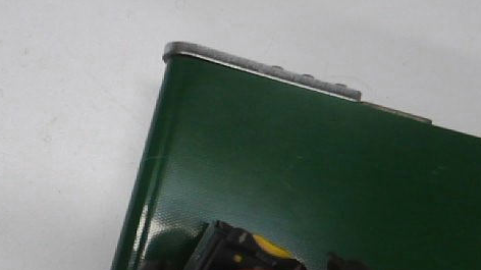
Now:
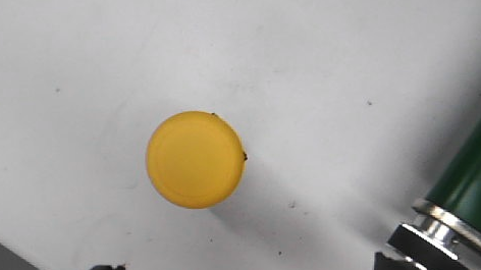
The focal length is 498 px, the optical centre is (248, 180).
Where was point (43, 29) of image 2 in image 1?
out of view
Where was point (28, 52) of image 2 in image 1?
out of view
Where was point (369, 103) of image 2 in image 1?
out of view
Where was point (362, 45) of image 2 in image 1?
[6, 251]
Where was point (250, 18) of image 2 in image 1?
out of view
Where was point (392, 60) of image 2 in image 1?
[47, 253]
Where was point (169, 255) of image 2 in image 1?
out of view
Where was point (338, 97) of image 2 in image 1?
out of view
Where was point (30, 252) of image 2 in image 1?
out of view
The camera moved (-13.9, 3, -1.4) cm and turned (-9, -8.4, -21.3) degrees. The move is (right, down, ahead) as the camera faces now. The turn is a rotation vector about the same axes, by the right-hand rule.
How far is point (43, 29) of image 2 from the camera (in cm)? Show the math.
In image 1: out of view, so can't triangulate
Depth by eye: about 26.3 cm
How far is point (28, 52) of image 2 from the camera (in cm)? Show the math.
In image 1: out of view, so can't triangulate
Depth by eye: about 26.4 cm
